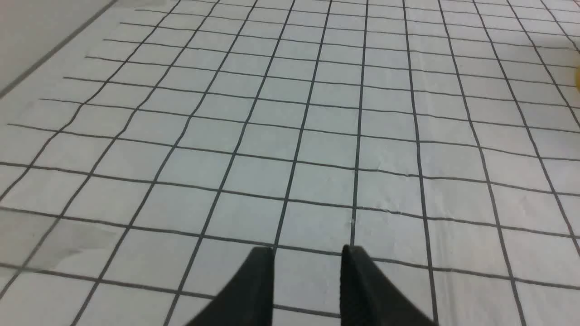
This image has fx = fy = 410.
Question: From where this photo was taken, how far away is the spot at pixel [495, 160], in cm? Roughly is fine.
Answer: 32 cm

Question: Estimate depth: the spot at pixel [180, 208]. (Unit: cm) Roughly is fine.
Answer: 27 cm

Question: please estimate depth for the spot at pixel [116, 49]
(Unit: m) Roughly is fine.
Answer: 0.42 m

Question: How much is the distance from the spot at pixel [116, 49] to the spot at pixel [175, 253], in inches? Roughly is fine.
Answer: 11 in

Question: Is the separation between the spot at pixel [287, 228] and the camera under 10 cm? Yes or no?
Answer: no

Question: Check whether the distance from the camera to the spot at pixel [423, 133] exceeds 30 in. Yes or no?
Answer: no

